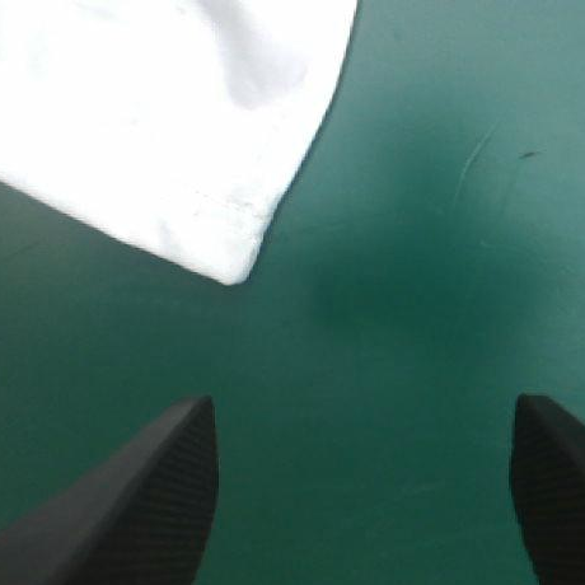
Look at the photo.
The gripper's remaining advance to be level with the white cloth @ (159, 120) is 7.8 centimeters.
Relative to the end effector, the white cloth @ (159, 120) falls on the left.
